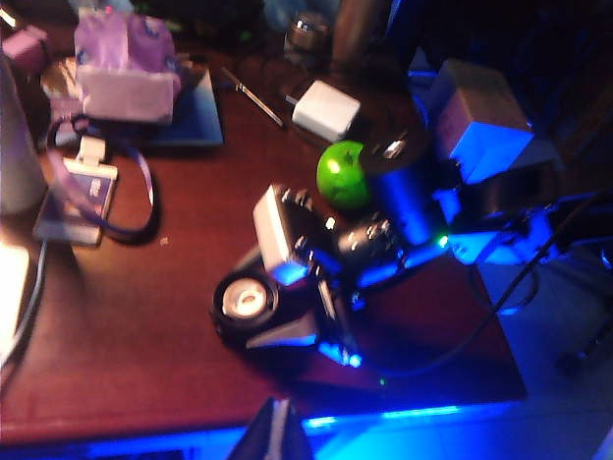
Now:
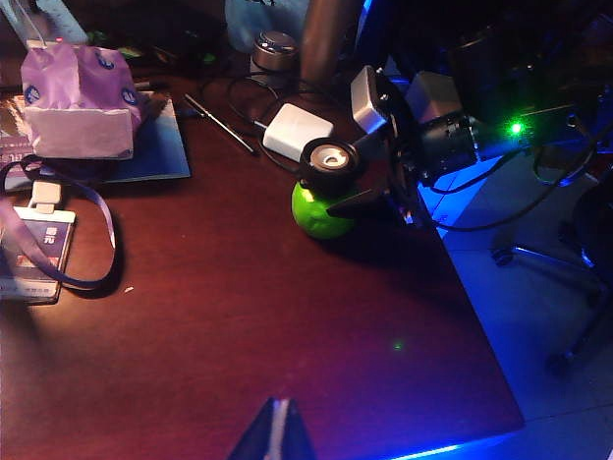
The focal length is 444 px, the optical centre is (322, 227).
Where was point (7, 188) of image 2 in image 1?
[57, 142]
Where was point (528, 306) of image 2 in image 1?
[543, 304]
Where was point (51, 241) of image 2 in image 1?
[95, 193]
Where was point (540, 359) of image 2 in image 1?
[552, 357]
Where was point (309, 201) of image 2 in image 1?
[334, 172]
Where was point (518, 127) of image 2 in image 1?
moved
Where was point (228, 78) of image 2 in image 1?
[263, 55]
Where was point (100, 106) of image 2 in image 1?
[146, 71]
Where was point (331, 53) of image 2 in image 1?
[364, 35]
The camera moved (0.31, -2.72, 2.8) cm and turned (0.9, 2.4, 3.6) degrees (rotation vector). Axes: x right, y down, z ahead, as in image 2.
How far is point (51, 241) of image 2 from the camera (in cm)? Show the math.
In image 1: (95, 193)
Lens distortion: small
With the camera's turn undone = (95, 193) rotated by (-0.9, -2.4, -3.6) degrees = (70, 215)
Disparity in y = 215 - 241 = -26 px
Pixels from centre = 215 - 227 = -12 px
Depth = (focal length × move down - pixels from centre × move ahead) / disparity = (444 × (-2.72) - (-12) × 2.8) / (-26) = (-1207.68 - (-33.6)) / (-26) = -1174.08 / (-26) = 45.2 cm
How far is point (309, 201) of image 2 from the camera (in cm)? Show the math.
In image 1: (334, 172)
Lens distortion: small
With the camera's turn undone = (334, 172) rotated by (-0.9, -2.4, -3.6) degrees = (312, 179)
Disparity in y = 179 - 201 = -22 px
Pixels from centre = 179 - 227 = -48 px
Depth = (focal length × move down - pixels from centre × move ahead) / disparity = (444 × (-2.72) - (-48) × 2.8) / (-22) = (-1207.68 - (-134.4)) / (-22) = -1073.28 / (-22) = 48.8 cm
